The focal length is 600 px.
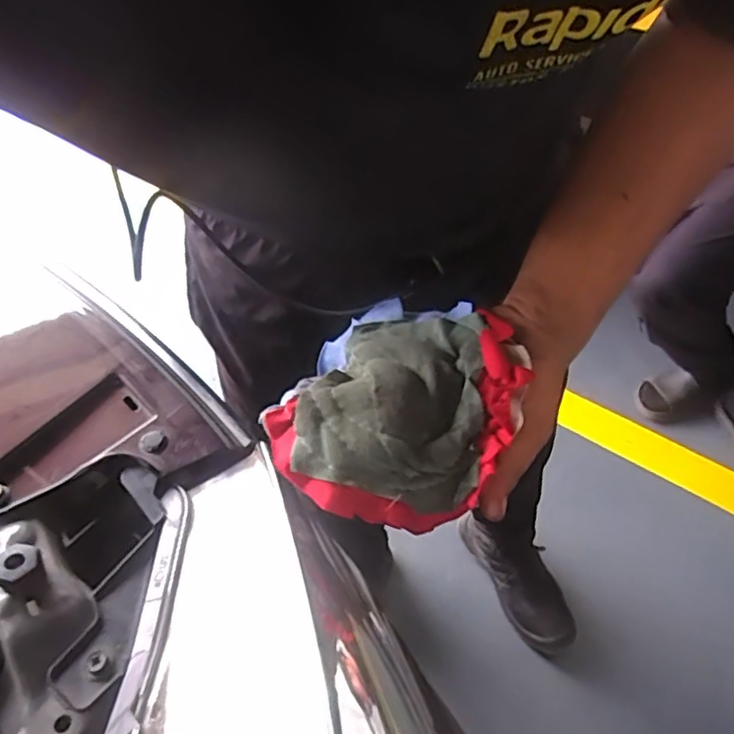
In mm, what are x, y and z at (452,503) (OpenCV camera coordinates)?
(50, 78, 347)

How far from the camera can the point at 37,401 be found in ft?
1.317

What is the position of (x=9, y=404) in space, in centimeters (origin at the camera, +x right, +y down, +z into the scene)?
(-23.6, 2.5, 39.7)

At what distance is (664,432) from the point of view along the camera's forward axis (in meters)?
1.366

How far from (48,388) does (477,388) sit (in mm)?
287

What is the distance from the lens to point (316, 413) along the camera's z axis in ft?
1.166

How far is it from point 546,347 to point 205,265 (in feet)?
1.090

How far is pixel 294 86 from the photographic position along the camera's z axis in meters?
0.473

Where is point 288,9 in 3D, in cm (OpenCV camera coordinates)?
(-5.9, -26.8, 45.0)

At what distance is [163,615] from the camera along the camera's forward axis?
305 millimetres

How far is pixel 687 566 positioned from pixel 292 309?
111.7cm

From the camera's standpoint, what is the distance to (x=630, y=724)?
3.645ft

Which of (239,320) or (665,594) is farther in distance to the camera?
(665,594)

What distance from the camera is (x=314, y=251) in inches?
20.09

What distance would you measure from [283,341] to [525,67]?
35.7cm

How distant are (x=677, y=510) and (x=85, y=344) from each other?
127.2cm

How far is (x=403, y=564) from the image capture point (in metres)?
1.161

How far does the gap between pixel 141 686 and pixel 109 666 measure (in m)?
0.035

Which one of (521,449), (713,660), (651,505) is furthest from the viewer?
(651,505)

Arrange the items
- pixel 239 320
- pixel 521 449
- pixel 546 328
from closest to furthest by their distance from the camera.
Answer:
1. pixel 521 449
2. pixel 546 328
3. pixel 239 320

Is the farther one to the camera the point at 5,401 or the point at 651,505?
the point at 651,505

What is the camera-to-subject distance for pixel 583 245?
0.391 meters

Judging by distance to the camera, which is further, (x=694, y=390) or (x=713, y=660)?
(x=694, y=390)
